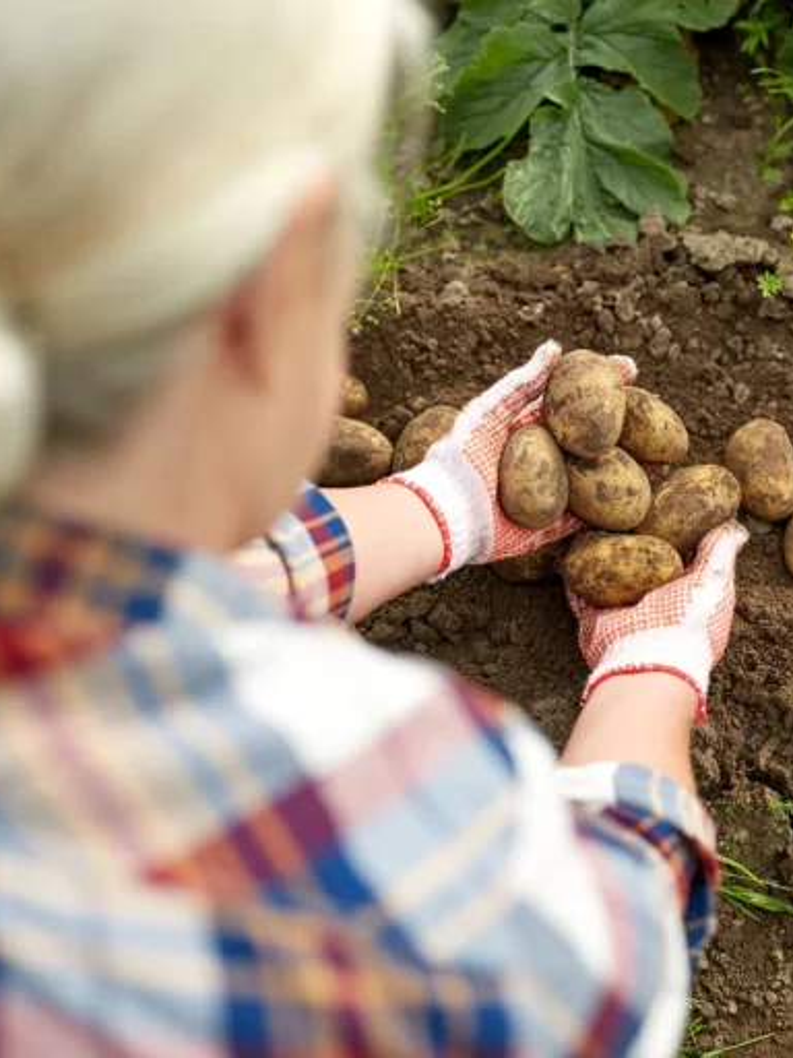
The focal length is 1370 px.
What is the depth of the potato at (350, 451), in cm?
237.3
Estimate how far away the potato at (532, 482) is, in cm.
220.3
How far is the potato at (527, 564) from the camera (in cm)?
236.7
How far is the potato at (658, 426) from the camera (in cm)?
230.9
